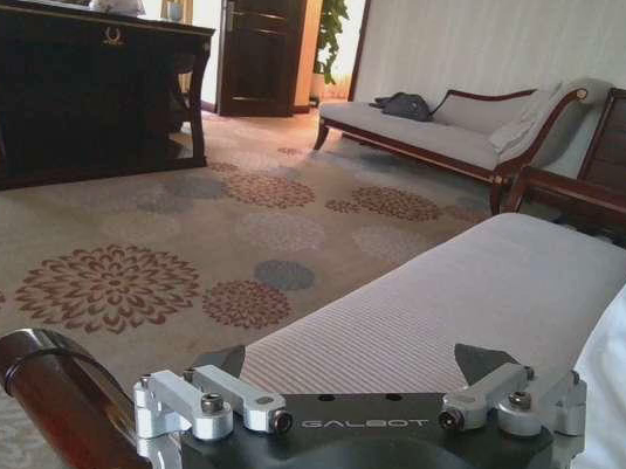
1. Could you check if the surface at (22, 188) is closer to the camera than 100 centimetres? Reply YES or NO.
NO.
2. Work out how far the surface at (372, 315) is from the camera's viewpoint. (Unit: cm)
Approximately 84.2 centimetres.
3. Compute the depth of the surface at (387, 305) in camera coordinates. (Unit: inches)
Approximately 34.5 inches.
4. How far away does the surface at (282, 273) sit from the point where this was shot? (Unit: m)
Approximately 1.854 metres.
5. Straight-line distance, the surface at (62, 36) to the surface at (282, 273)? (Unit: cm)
Approximately 143.5 centimetres.
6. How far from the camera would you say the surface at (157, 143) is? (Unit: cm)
Approximately 297.5 centimetres.
